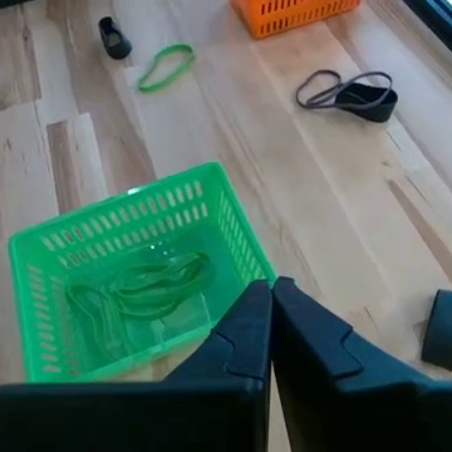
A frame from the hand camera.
how far away is the green basket at x=178, y=215 from the camera in this shot 31.2 cm
Compute the depth of the orange basket at x=265, y=20 in camera coordinates. 41.3 cm
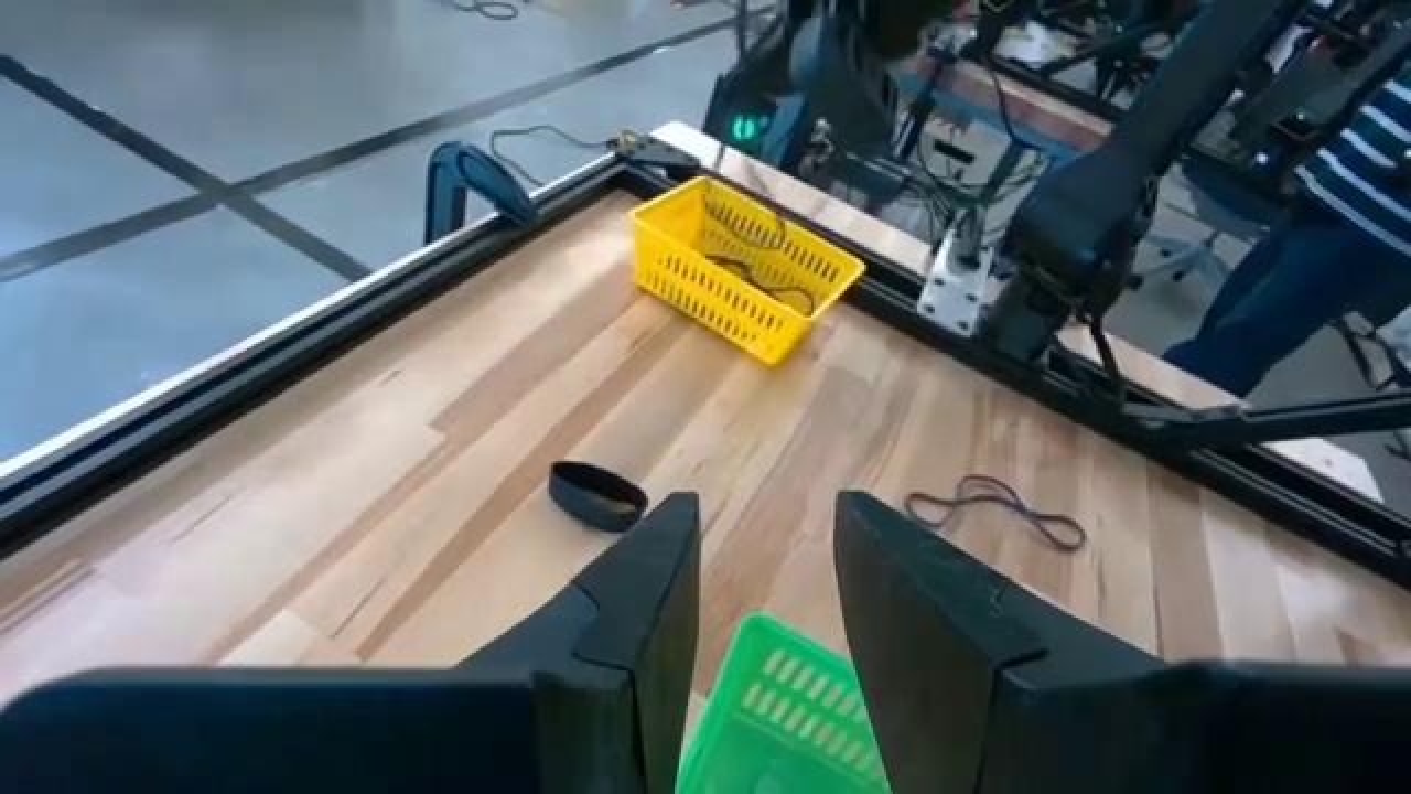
how far away is the black frame rail at x=56, y=486 from the camera in this shot 29.1 cm
Compute the depth of the green basket at x=781, y=739 in camera coordinates. 31.4 cm
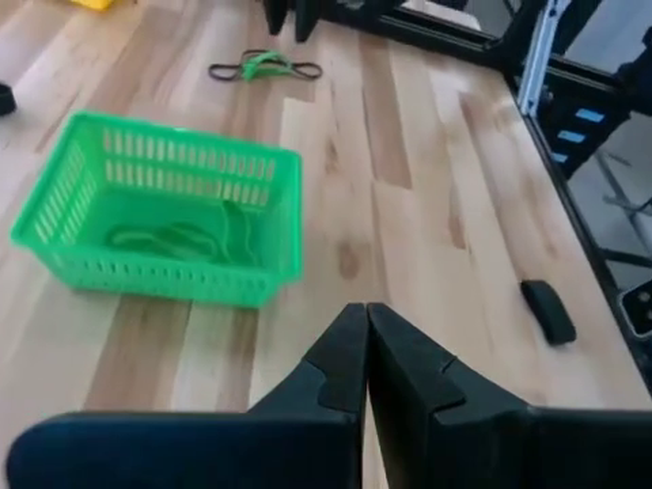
how far away is the green basket from the camera in this shot 31.6 cm
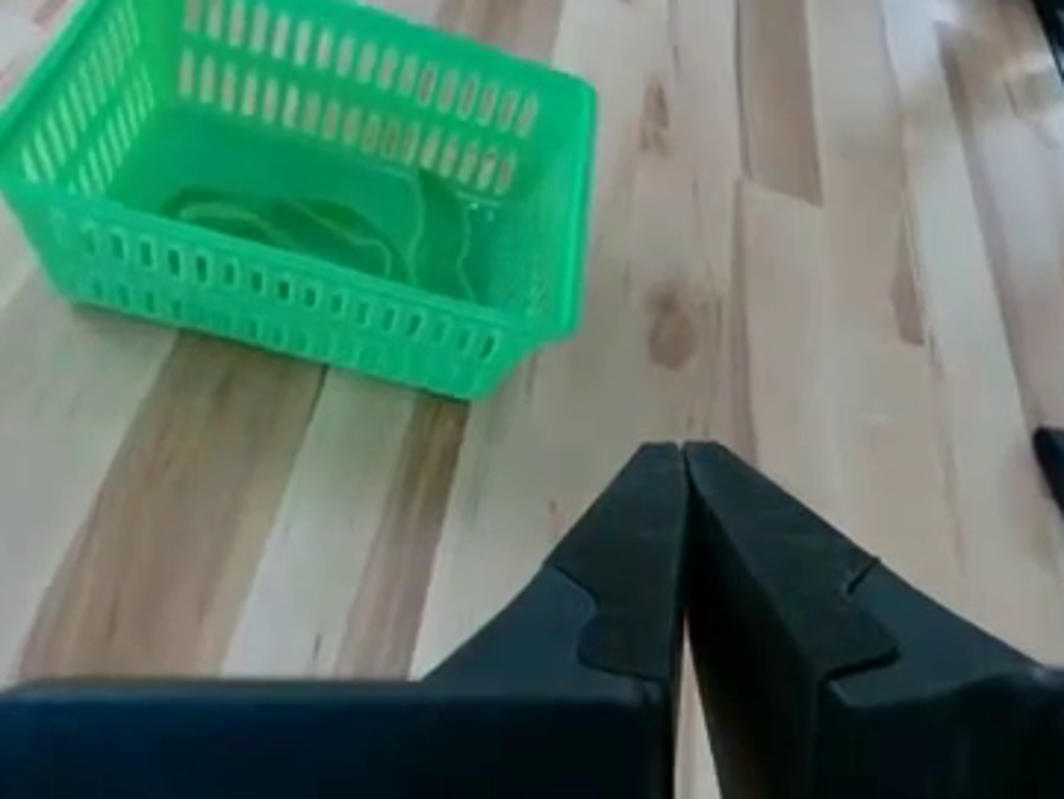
how far away is the green basket from the camera in this shot 32.1 cm
